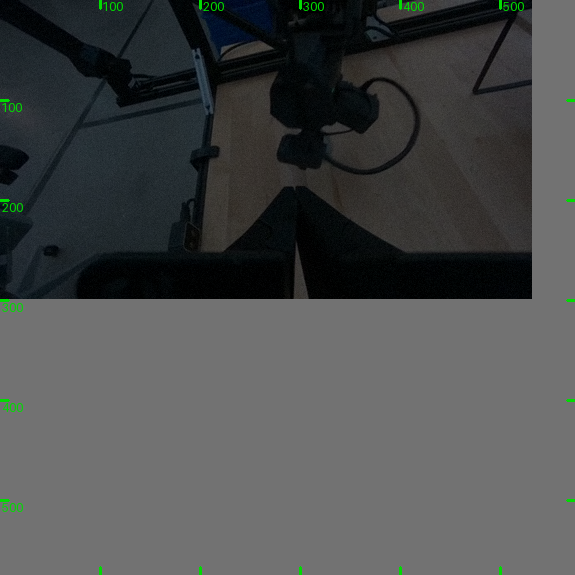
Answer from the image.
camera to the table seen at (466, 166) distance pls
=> Around 41.1 cm.
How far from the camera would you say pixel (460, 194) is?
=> Around 38.7 cm.
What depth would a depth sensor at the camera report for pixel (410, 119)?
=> Around 49.1 cm.
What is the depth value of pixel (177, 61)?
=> Around 248.6 cm.
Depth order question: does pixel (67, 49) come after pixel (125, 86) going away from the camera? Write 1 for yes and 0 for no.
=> 0
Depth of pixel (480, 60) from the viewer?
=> Around 54.4 cm.
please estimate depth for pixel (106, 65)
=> Around 63.3 cm.
